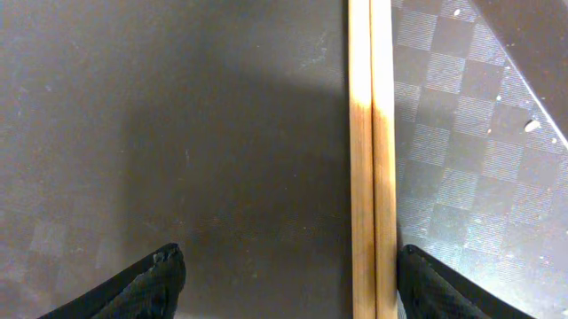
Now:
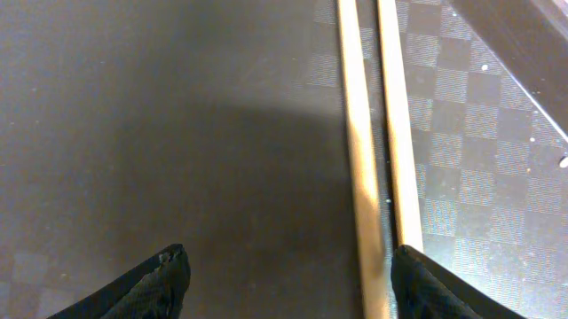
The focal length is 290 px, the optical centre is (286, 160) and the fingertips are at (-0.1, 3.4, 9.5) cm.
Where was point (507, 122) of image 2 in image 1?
[473, 76]
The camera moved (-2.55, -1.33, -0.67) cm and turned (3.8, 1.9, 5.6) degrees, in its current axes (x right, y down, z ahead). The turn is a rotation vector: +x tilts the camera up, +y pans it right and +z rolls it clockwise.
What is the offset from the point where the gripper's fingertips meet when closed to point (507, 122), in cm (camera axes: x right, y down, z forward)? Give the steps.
In image 1: (473, 76)
Lens distortion: small
With the camera's turn undone = (473, 76) rotated by (-3.8, -1.9, -5.6) degrees = (449, 81)
Shift in x = 449 − 507 = -58 px
Pixels from centre = 449 − 286 = 163 px
Depth = (focal length × move right − pixels from centre × move ahead) ÷ shift = (290 × (-2.55) − 163 × (-0.67)) ÷ (-58) = (-739.5 − (-109.21)) ÷ (-58) = -630.29 ÷ (-58) = 10.9 cm
Right of the camera = (x − centre x) × depth ÷ focal length = (507 − 286) × 10.9 ÷ 290 = 8.3 cm
Down from the camera = (y − centre y) × depth ÷ focal length = (122 − 160) × 10.9 ÷ 290 = -1.4 cm
From the fingertips = (right, down, depth) − fingertips = (8.3, -1.4, 10.9) − (-0.1, 3.4, 9.5) = (8.4, -4.8, 1.4) cm
If I closed now, would that point be between the fingertips? no
